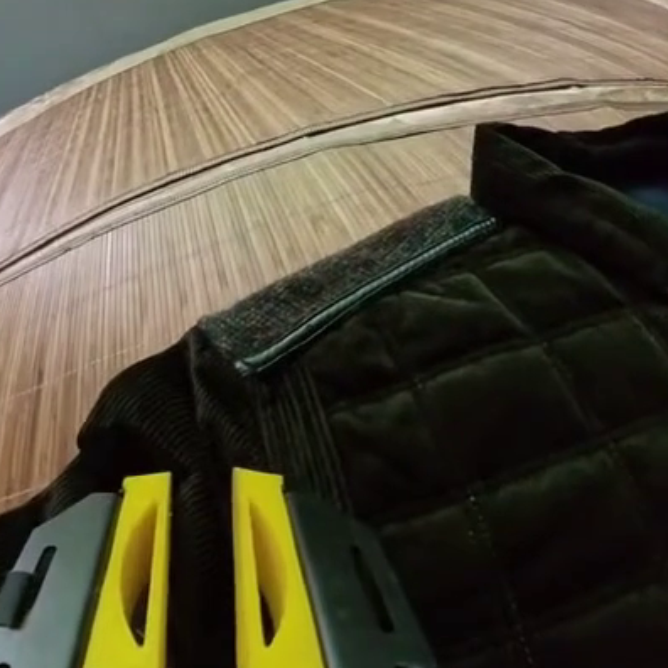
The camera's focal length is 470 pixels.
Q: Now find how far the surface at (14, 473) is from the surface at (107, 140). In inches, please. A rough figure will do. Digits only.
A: 17
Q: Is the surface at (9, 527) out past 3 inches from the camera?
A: yes
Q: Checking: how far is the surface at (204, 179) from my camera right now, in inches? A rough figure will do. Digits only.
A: 13
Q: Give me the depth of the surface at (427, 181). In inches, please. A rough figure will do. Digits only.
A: 11
